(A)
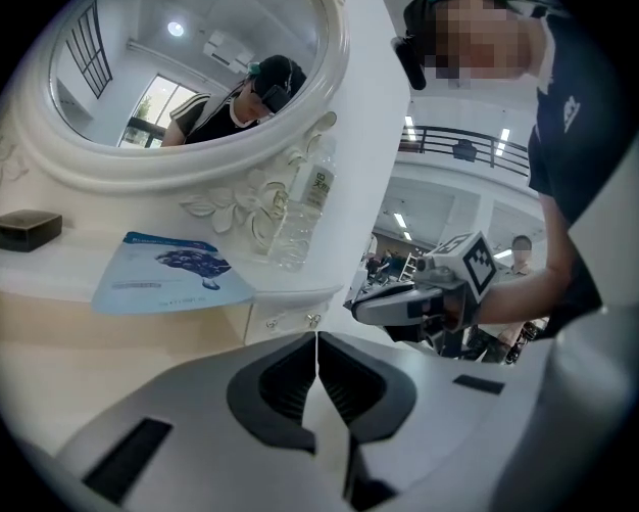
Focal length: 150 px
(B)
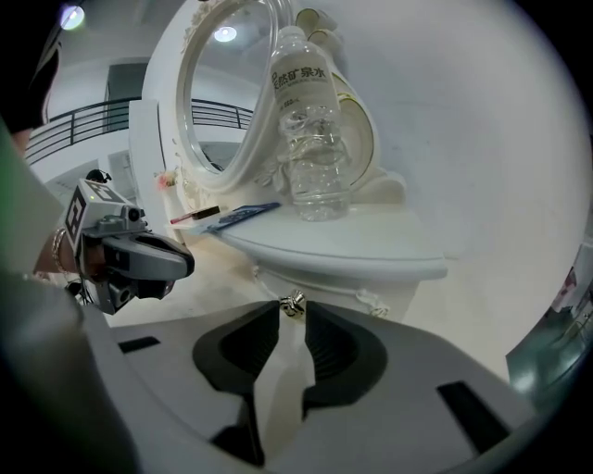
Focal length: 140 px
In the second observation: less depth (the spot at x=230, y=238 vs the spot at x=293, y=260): the spot at x=293, y=260
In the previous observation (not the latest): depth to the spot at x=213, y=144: 14.5 centimeters
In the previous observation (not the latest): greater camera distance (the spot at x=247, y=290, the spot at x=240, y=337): the spot at x=240, y=337
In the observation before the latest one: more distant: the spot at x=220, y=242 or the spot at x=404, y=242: the spot at x=404, y=242
